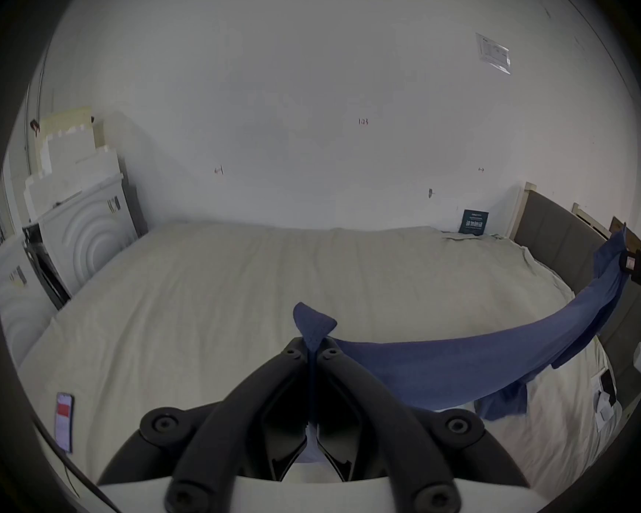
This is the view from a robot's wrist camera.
How far into the scene is the spot at <190, 233>, counting from the camera? Answer in centimetres.
Approx. 84.2 cm

Which is nearer to us in this shot, the spot at <329, 374> or the spot at <253, 147>?
The spot at <329, 374>

what is distance of the spot at <326, 176> to the camera
Answer in centimetres.
Approx. 84.9 cm

Find the distance between the spot at <240, 202> and the camera. Answer in centimetres.
Approx. 92.9 cm

What distance separates the spot at <470, 114> from the spot at <229, 156>? Answer in centimetres.
Approx. 111.6 cm

Estimate how far from the lens the spot at <229, 156> is. Answer in centimetres.
Approx. 80.8 cm

Determine the distance from the spot at <329, 374> to the spot at <190, 233>. Answer in centimetres.
Approx. 98.4 cm

Estimate how far from the lens the spot at <470, 114> is. Answer in centimetres.
Approx. 63.0 cm

